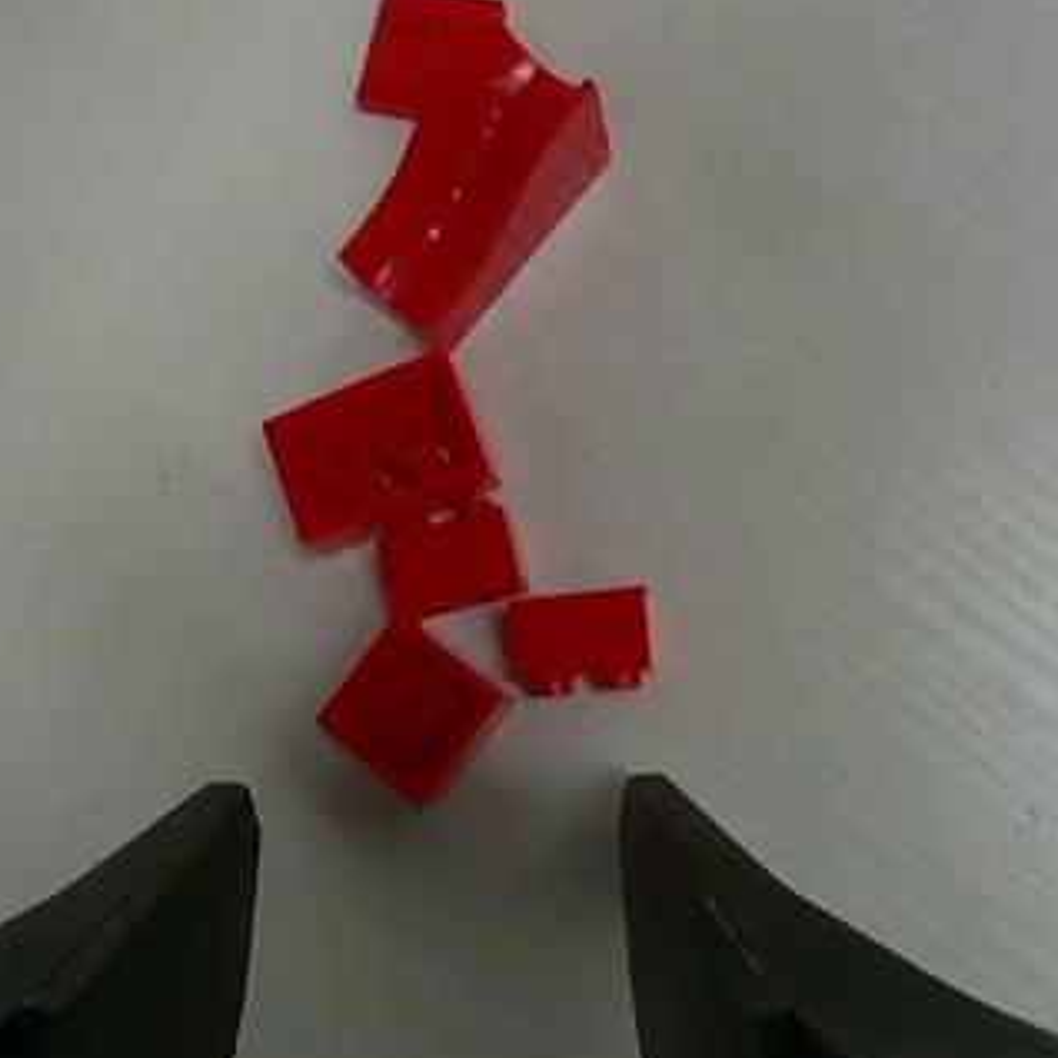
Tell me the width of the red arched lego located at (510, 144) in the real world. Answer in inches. 0.7
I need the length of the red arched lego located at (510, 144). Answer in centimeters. 3.2
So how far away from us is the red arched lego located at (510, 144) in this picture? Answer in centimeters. 15.0
